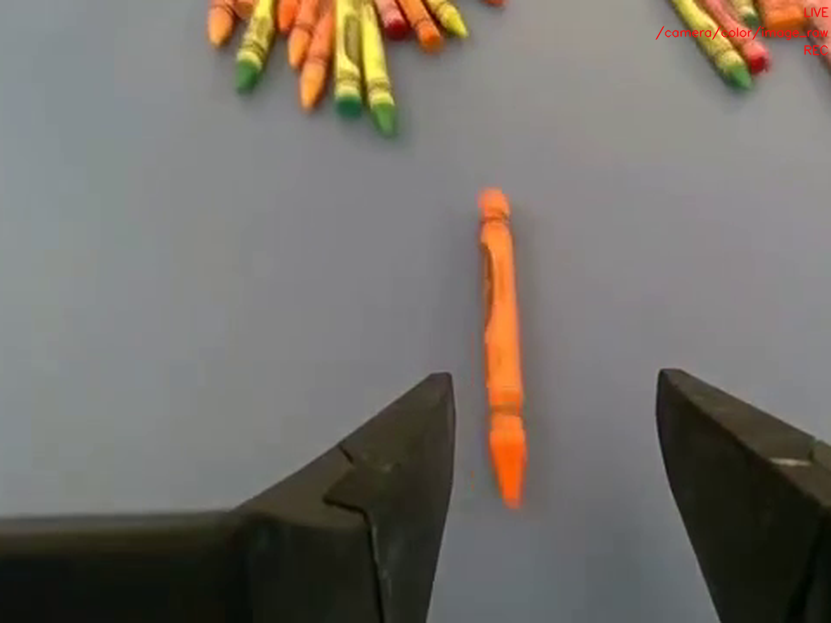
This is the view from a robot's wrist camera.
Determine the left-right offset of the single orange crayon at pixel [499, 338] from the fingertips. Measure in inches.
left 0.4 in
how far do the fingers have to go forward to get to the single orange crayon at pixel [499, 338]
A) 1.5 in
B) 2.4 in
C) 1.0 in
A) 1.5 in
